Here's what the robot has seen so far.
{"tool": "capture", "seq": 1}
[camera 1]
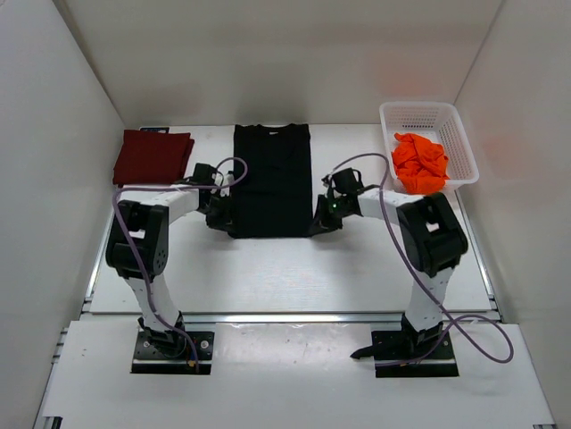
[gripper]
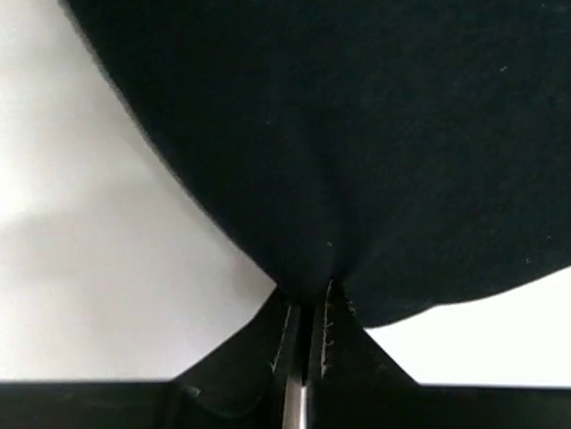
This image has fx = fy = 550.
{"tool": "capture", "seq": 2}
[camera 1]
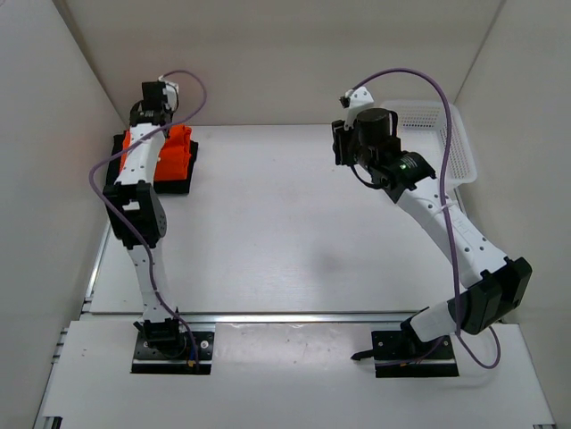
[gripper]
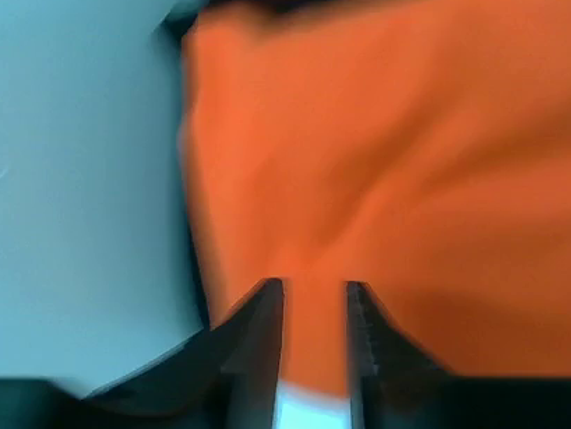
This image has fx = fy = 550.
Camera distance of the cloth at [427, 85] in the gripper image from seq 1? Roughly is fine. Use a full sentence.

The camera is separated from the cloth at [427, 85] in the gripper image from seq 1 by 13cm.

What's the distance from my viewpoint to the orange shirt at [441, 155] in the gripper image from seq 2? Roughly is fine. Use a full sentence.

The picture puts the orange shirt at [441, 155] in the gripper image from seq 2 at a depth of 22cm.

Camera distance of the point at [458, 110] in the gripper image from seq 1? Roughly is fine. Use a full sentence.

Measured from the camera, the point at [458, 110] in the gripper image from seq 1 is 14cm away.

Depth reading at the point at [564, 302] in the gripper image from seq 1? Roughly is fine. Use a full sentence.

From the lens, the point at [564, 302] in the gripper image from seq 1 is about 19cm away.

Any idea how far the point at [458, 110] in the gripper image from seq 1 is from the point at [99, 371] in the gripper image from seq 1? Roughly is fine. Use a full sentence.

Going straight from the point at [458, 110] in the gripper image from seq 1 to the point at [99, 371] in the gripper image from seq 1 covers 11cm.

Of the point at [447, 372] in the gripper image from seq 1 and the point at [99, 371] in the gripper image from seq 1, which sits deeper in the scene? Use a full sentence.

Looking at the point at [447, 372] in the gripper image from seq 1 and the point at [99, 371] in the gripper image from seq 1, the one further back is the point at [447, 372] in the gripper image from seq 1.

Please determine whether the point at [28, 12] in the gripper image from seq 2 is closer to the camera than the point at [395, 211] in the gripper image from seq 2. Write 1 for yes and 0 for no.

0

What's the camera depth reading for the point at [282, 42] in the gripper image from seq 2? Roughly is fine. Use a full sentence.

Relative to the camera, the point at [282, 42] in the gripper image from seq 2 sits at a depth of 25cm.

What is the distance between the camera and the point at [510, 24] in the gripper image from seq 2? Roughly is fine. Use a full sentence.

The picture puts the point at [510, 24] in the gripper image from seq 2 at a depth of 21cm.

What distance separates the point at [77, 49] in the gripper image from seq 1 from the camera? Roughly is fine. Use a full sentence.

The distance between the camera and the point at [77, 49] in the gripper image from seq 1 comes out to 11cm.

